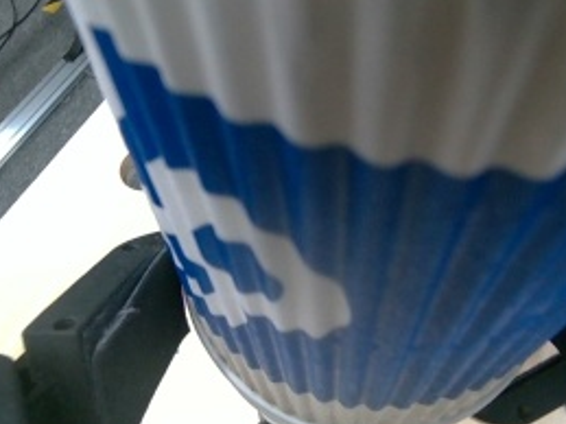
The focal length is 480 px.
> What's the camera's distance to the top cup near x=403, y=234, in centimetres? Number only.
4.8
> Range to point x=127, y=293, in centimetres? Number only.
7.7
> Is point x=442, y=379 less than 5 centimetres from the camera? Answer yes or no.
no
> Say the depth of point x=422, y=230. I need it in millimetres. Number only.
48
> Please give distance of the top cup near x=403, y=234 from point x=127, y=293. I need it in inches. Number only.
1.9
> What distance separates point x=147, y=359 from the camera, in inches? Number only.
3.2
